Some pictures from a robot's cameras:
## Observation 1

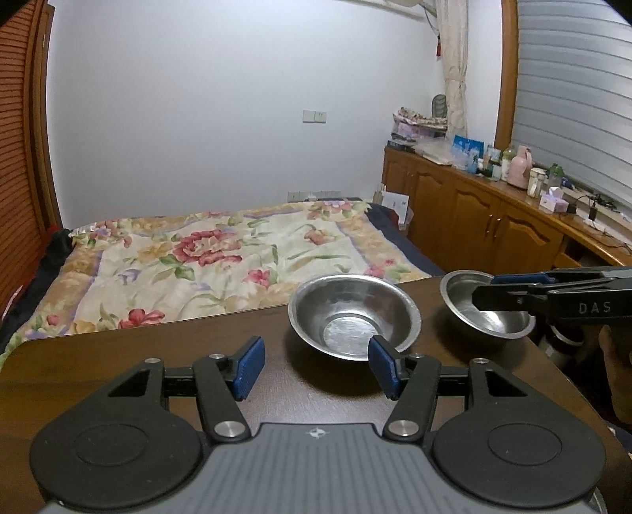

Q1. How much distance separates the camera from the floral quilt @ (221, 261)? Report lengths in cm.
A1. Around 90.9 centimetres

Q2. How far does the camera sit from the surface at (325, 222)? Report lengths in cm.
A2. Around 121.0 centimetres

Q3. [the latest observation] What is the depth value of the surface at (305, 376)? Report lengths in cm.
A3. Around 25.4 centimetres

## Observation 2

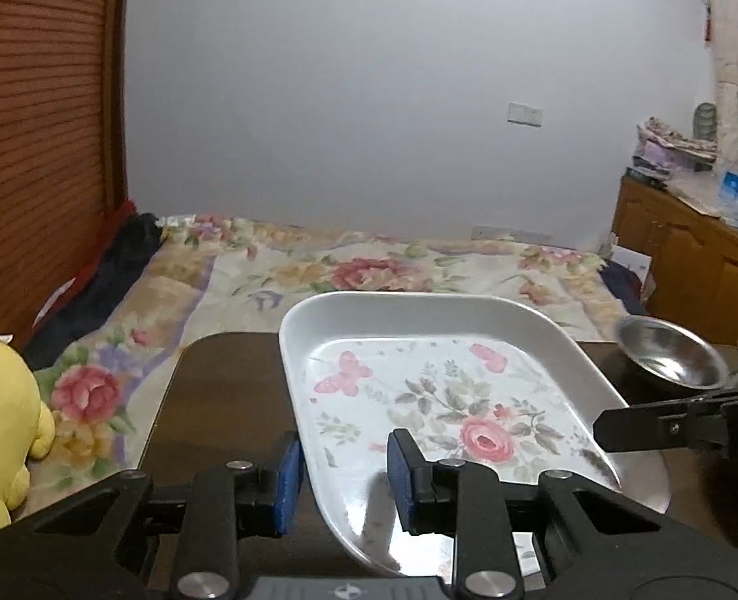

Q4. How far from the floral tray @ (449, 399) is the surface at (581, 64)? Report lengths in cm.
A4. Around 221.7 centimetres

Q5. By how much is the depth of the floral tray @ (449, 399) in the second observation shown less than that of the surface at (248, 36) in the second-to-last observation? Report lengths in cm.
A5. 114.9 centimetres

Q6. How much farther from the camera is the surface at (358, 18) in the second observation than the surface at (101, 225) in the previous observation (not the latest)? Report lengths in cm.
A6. 77.6 centimetres

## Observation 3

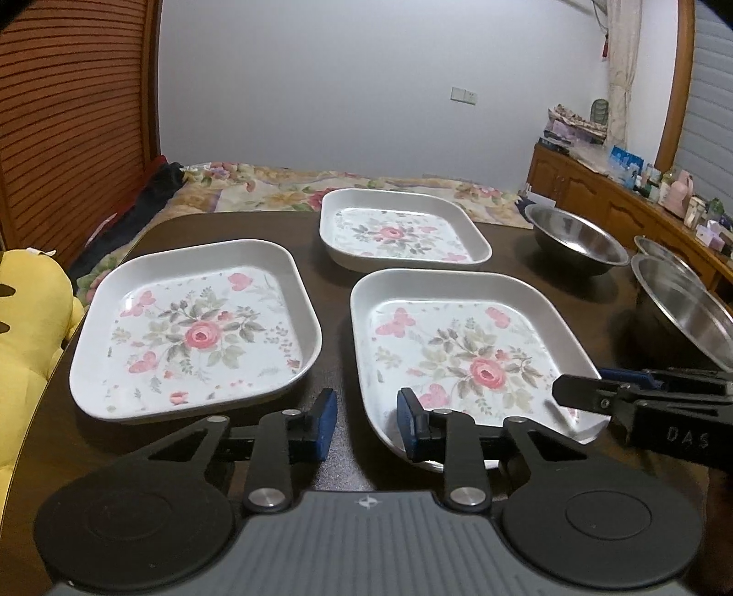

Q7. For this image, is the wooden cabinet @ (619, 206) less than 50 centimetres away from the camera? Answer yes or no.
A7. No

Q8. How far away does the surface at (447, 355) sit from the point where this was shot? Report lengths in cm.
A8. Around 19.3 centimetres

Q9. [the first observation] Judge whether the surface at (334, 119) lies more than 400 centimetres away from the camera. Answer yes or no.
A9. No

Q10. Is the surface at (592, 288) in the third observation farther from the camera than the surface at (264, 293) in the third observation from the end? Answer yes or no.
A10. No

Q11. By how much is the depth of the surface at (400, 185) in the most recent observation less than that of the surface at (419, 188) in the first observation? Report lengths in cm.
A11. 50.2 centimetres

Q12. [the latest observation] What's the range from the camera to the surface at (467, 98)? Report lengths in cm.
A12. Around 165.9 centimetres

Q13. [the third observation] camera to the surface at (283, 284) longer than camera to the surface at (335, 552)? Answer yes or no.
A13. Yes

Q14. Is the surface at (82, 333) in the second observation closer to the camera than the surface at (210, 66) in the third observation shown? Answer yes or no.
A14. Yes

